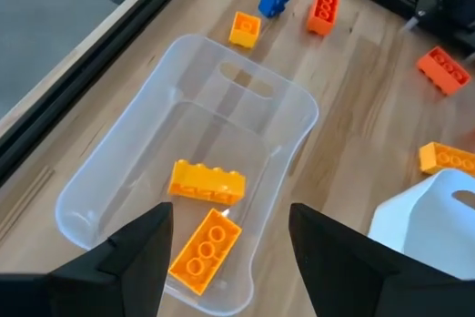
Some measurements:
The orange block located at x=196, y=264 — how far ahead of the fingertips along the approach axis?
The orange block located at x=196, y=264: 10.3 cm.
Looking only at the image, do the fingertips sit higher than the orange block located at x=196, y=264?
Yep.
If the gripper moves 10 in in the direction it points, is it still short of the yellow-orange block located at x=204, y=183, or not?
Nope.
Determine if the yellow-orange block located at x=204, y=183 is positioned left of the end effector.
Yep.
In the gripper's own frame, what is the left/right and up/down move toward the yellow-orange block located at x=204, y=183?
You'd move 1.5 cm to the left and 4.7 cm down.
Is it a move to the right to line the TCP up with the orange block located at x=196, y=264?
Nope.
